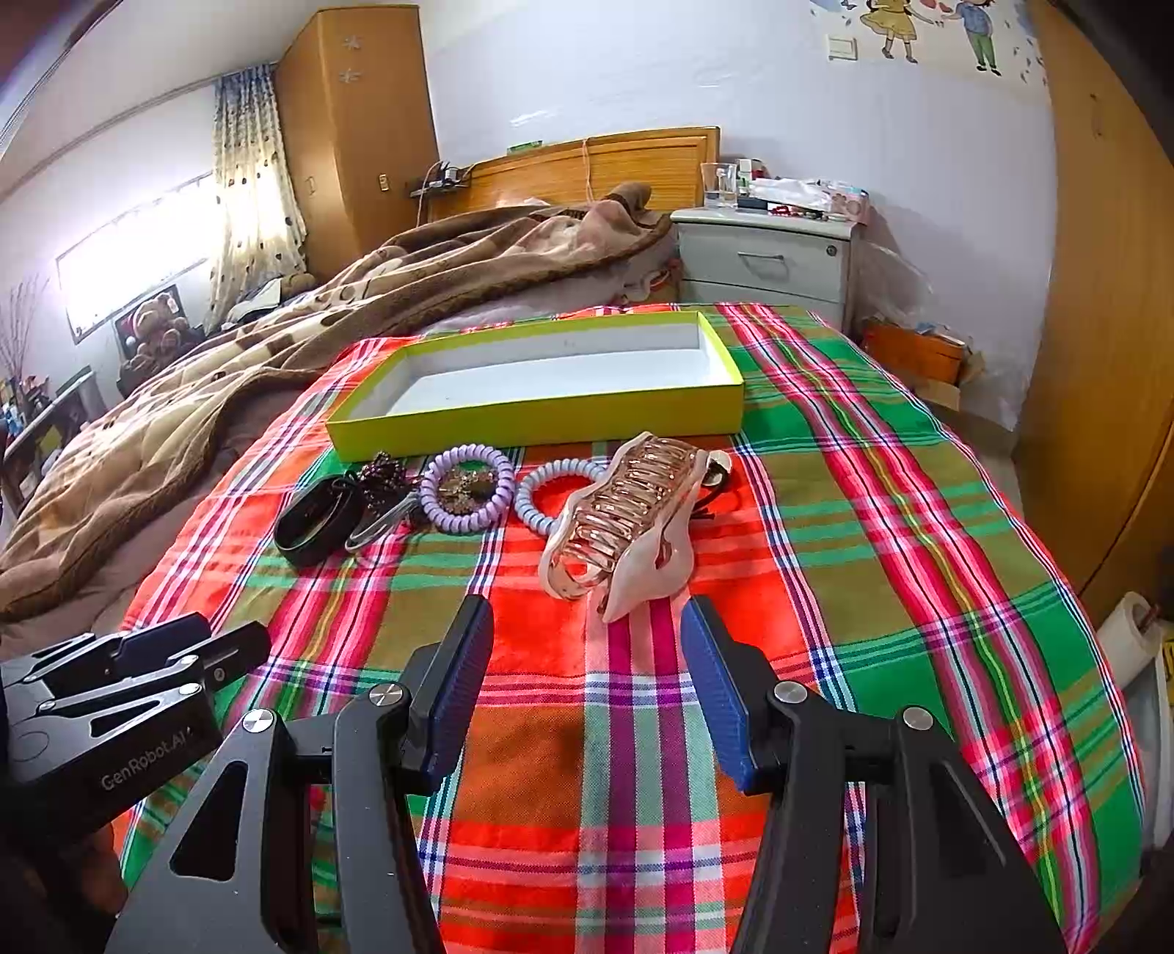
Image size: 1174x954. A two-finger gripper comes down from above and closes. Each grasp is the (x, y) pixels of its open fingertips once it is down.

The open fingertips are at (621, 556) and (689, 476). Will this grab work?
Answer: No

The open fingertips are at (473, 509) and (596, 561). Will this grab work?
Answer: No

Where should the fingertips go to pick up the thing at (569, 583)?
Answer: [[539, 545], [697, 600]]

